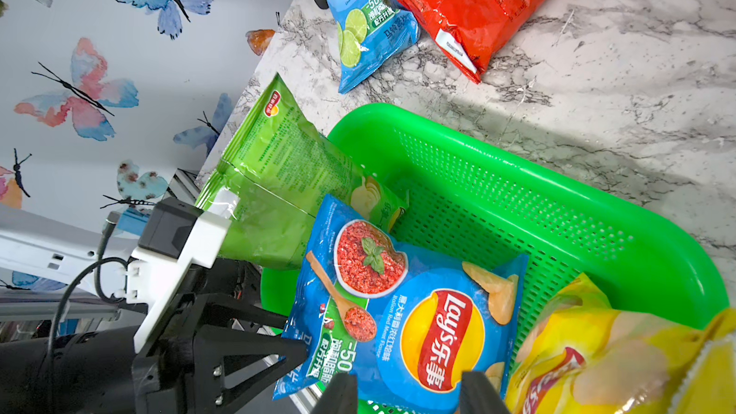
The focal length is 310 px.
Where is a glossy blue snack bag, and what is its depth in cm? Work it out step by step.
Pixel: (417, 318)
Endpoints: (296, 296), (515, 331)
Apparent span = √((515 − 296)² + (331 − 296)²) = 222 px
Actual span ≈ 18.2 cm
Distance from the camera = focal length × actual span / apparent span = 310 × 18.2 / 222 = 25.4 cm
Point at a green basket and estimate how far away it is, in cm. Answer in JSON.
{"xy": [492, 208], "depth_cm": 35.5}
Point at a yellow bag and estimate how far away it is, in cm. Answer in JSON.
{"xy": [622, 398], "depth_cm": 12.8}
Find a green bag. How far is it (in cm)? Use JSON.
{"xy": [281, 167], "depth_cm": 27.6}
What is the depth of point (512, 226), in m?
0.35
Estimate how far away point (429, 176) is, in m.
0.40
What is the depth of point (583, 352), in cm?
19.0
